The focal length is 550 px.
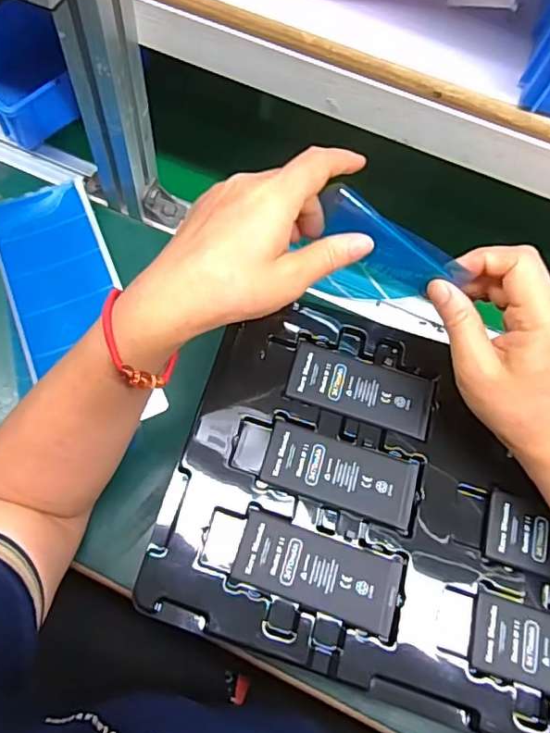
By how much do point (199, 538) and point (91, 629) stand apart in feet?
0.584

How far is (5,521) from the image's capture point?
1.126 ft

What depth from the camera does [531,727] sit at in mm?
343

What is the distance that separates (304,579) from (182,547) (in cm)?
7.8

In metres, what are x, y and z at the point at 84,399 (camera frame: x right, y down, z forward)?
(-0.113, 0.018, 0.317)

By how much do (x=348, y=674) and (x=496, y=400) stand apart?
0.588 ft

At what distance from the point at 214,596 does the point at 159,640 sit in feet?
0.590

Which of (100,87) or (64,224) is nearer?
(100,87)

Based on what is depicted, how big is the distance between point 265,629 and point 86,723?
0.352 ft

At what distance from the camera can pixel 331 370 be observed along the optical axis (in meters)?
0.403

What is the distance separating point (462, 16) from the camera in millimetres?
362

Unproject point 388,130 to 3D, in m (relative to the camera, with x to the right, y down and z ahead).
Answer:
(0.077, -0.166, 0.377)

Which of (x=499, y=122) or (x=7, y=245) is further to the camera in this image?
(x=7, y=245)

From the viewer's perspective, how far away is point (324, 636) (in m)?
0.349

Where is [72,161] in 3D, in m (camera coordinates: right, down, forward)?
(-0.228, -0.230, 0.578)

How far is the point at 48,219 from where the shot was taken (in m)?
0.515

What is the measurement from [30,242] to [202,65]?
24.4 centimetres

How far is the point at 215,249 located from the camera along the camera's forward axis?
0.280m

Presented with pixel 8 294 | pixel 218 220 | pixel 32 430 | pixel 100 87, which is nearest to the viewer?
pixel 218 220

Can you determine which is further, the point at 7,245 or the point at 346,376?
the point at 7,245

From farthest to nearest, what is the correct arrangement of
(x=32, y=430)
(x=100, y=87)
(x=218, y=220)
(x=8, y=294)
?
(x=8, y=294)
(x=100, y=87)
(x=32, y=430)
(x=218, y=220)

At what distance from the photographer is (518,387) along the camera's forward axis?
320 mm

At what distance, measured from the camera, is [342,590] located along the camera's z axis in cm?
35.6
